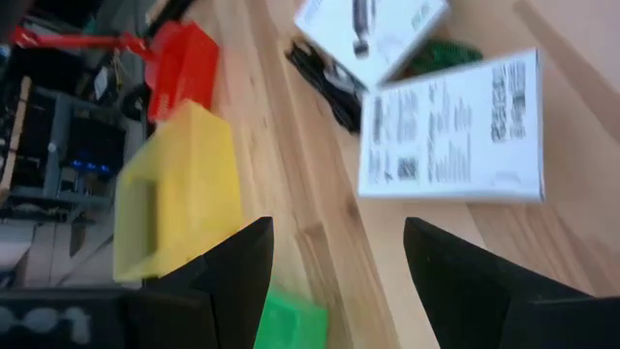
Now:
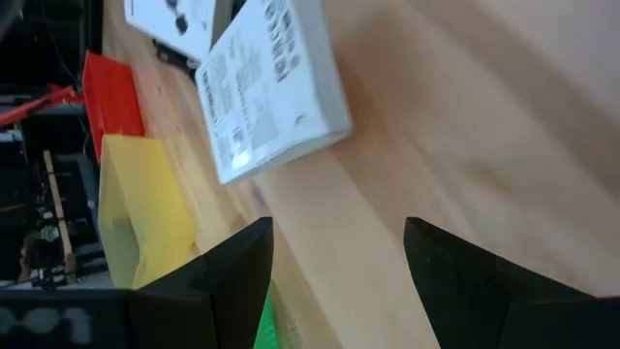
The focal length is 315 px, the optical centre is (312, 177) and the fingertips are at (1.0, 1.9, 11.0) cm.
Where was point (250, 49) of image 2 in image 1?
[459, 103]
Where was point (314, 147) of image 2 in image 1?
[507, 201]
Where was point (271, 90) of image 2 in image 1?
[477, 143]
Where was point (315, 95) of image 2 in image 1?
[538, 166]
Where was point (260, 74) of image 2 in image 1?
[467, 126]
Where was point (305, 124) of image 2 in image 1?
[514, 183]
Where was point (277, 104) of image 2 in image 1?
[481, 156]
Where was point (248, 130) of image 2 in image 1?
[429, 163]
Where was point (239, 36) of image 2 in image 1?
[445, 88]
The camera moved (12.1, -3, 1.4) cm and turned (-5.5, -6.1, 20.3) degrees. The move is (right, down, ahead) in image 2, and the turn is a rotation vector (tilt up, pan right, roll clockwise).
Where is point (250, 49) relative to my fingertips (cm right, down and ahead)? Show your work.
In image 1: (459, 103)
Lens distortion: small
Corrected for the turn = (459, 103) rotated by (5.5, 6.1, -20.3) degrees = (463, 8)
Parallax in x = 463 - 250 = 213 px
Pixels from centre = 463 - 312 = 151 px
Depth = (focal length * move right - pixels from centre * move ahead) / parallax = (315 * 12.1 - 151 * 1.4) / 213 = (3811.5 - 211.4) / 213 = 3600.1 / 213 = 16.9 cm
Right of the camera = (x - centre x) * depth / focal length = (250 - 312) * 16.9 / 315 = -3.3 cm
Down from the camera = (y - centre y) * depth / focal length = (49 - 177) * 16.9 / 315 = -6.9 cm
From the fingertips = (right, down, depth) - fingertips = (-3.3, -6.9, 16.9) - (1.0, 1.9, 11.0) = (-4.3, -8.8, 5.9) cm
Between the fingers? no
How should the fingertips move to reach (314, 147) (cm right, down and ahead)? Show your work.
In image 1: (507, 201)
Lens distortion: small
Corrected for the turn = (507, 201) rotated by (5.5, 6.1, -20.3) degrees = (548, 91)
Parallax in x = 548 - 314 = 234 px
Pixels from centre = 548 - 312 = 236 px
Depth = (focal length * move right - pixels from centre * move ahead) / parallax = (315 * 12.1 - 236 * 1.4) / 234 = (3811.5 - 330.4) / 234 = 3481.1 / 234 = 14.9 cm
Right of the camera = (x - centre x) * depth / focal length = (314 - 312) * 14.9 / 315 = 0.1 cm
Down from the camera = (y - centre y) * depth / focal length = (147 - 177) * 14.9 / 315 = -1.4 cm
From the fingertips = (right, down, depth) - fingertips = (0.1, -1.4, 14.9) - (1.0, 1.9, 11.0) = (-0.9, -3.3, 3.9) cm
Between the fingers? no
